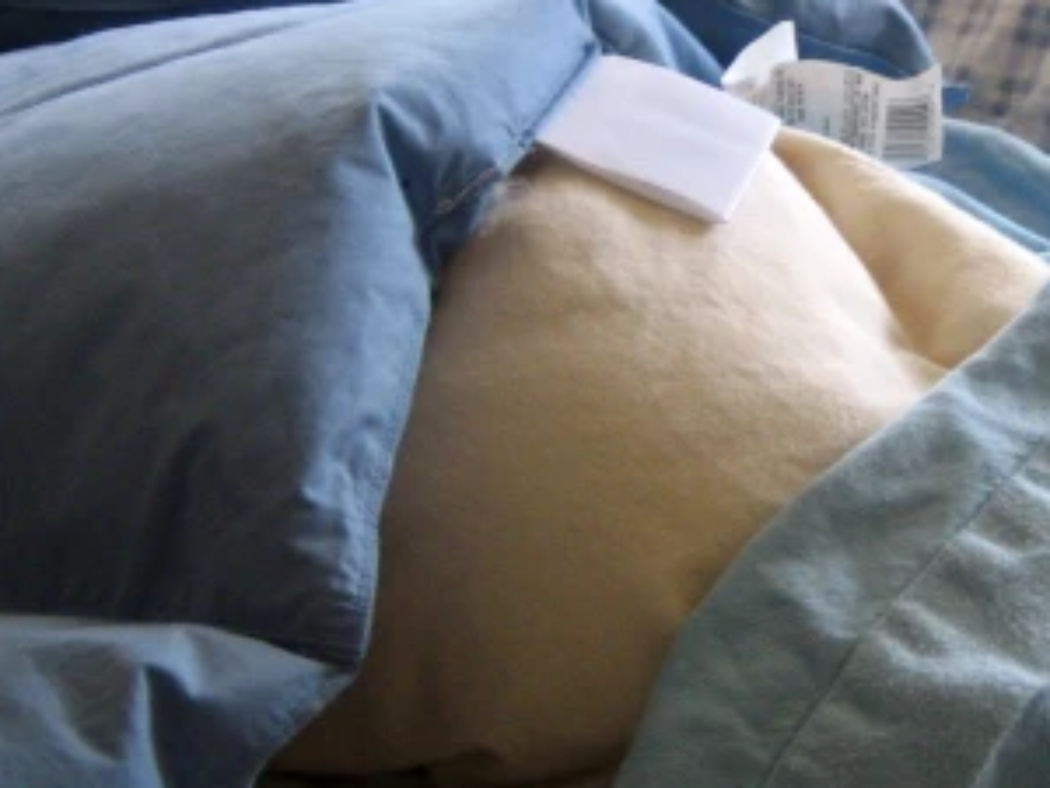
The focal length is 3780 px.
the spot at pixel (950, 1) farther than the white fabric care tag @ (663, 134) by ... 1.4 ft
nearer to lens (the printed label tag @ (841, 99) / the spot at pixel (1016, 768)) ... the spot at pixel (1016, 768)
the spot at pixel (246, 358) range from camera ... 4.3 ft
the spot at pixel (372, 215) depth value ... 4.4 ft
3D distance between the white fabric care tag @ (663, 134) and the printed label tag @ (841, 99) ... 0.7 ft
